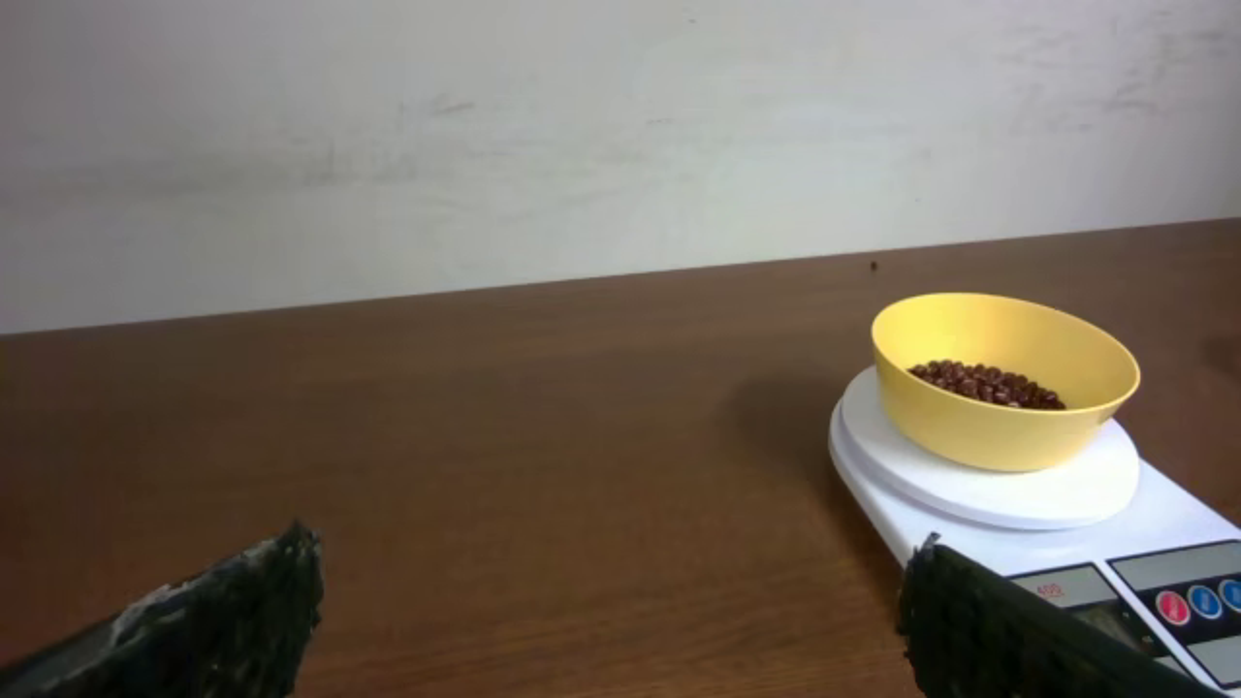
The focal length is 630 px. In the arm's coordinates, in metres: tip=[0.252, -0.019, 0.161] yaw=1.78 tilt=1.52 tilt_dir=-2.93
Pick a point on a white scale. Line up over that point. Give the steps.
White scale: pixel (1088, 530)
Where the gripper would land: below the image
Error right in the image ≈ 0.208 m
Error up in the image ≈ 0.145 m
Image right, in the arm's axes = (cos(yaw), sin(yaw)) = (cos(1.78), sin(1.78)) = (-0.208, 0.978)
Image up, in the arm's axes = (-sin(yaw), cos(yaw)) = (-0.978, -0.208)
Move = error right × image right + error up × image up = 0.208 × (-0.208, 0.978) + 0.145 × (-0.978, -0.208) = (-0.185, 0.173) m
New position = tip + move = (0.252, -0.019) + (-0.185, 0.173) = (0.067, 0.154) m
Distance to move = √((-0.185)² + 0.173²) = 0.253 m
Lined up to begin with (within 0.02 m)? 0.253 ≥ 0.02, so no
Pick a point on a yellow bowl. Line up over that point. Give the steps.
Yellow bowl: pixel (972, 328)
Where the gripper would land: below the image
Error right in the image ≈ 0.201 m
Error up in the image ≈ 0.264 m
Image right, in the arm's axes = (cos(yaw), sin(yaw)) = (cos(1.78), sin(1.78)) = (-0.208, 0.978)
Image up, in the arm's axes = (-sin(yaw), cos(yaw)) = (-0.978, -0.208)
Move = error right × image right + error up × image up = 0.201 × (-0.208, 0.978) + 0.264 × (-0.978, -0.208) = (-0.300, 0.142) m
New position = tip + move = (0.252, -0.019) + (-0.300, 0.142) = (-0.048, 0.123) m
Distance to move = √((-0.300)² + 0.142²) = 0.332 m
Lined up to begin with (within 0.02 m)? 0.332 ≥ 0.02, so no
